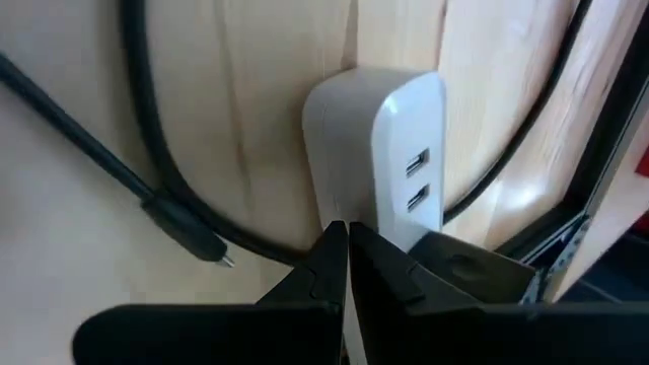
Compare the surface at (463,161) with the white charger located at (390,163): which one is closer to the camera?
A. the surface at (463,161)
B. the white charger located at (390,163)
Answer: B. the white charger located at (390,163)
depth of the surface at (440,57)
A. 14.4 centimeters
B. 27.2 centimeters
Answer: A. 14.4 centimeters
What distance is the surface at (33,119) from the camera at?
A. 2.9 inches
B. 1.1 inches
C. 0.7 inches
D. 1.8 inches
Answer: A. 2.9 inches
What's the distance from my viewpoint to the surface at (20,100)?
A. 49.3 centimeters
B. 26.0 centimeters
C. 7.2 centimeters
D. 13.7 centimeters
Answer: C. 7.2 centimeters
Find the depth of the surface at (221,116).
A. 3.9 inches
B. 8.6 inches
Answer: A. 3.9 inches
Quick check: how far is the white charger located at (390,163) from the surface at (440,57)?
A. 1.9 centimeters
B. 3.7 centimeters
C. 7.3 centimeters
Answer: C. 7.3 centimeters
